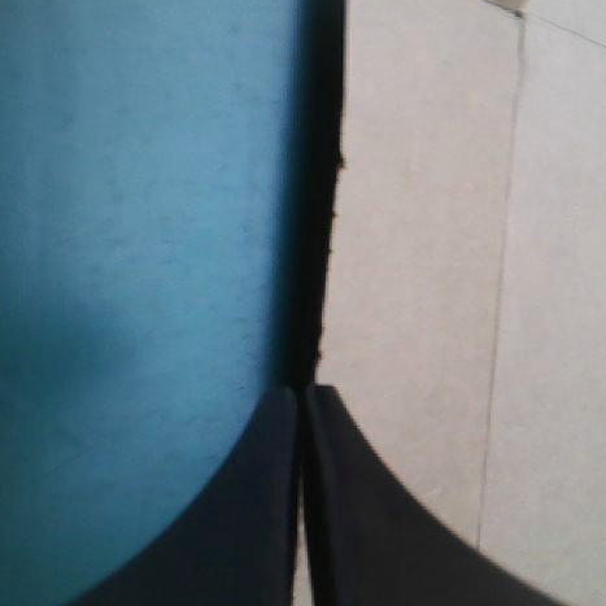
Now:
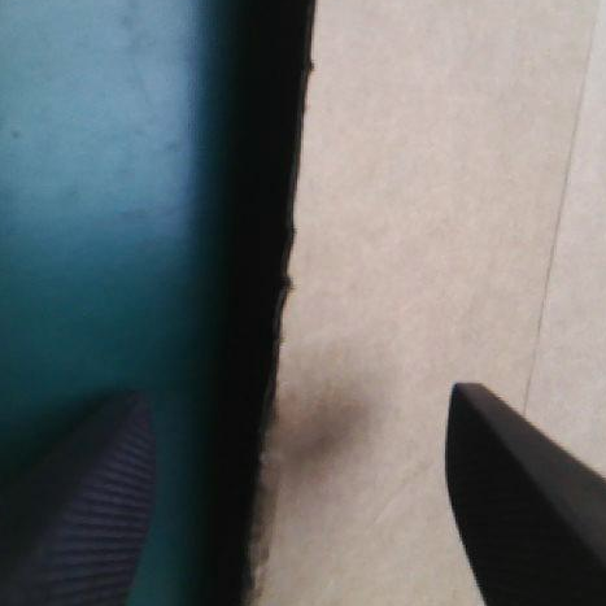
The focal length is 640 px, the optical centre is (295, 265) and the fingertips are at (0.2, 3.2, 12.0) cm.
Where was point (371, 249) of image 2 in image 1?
[367, 344]
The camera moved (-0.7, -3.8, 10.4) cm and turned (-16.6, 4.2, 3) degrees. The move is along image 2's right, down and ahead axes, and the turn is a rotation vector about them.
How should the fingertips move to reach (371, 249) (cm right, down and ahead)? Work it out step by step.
Same point in image 1: (367, 344)
Lens distortion: small
Corrected for the turn = (367, 344) rotated by (16.6, -4.2, -3) degrees = (319, 155)
Shift in y = 155 - 249 = -94 px
Pixels from centre = 155 - 265 = -110 px
Depth = (focal length * move down - pixels from centre * move ahead) / shift = (640 * (-3.8) - (-110) * 10.4) / (-94) = (-2432 - (-1144)) / (-94) = -1288 / (-94) = 13.7 cm
Right of the camera = (x - centre x) * depth / focal length = (371 - 295) * 13.7 / 640 = 1.6 cm
Down from the camera = (y - centre y) * depth / focal length = (249 - 265) * 13.7 / 640 = -0.3 cm
From the fingertips = (right, down, depth) - fingertips = (1.6, -0.3, 13.7) - (0.2, 3.2, 12.0) = (1.4, -3.5, 1.7) cm
Between the fingers? no
